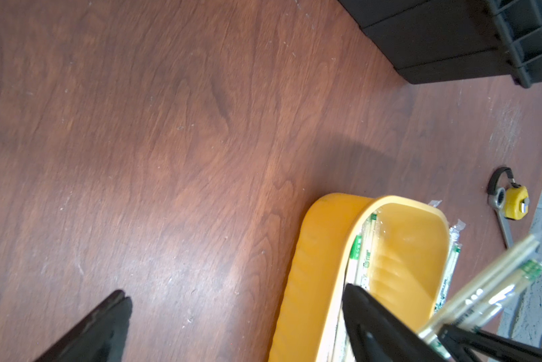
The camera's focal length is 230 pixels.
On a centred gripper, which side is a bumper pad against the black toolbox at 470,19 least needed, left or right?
left
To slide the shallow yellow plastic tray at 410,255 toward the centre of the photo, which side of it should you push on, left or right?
right
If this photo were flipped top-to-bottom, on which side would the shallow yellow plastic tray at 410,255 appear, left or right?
right
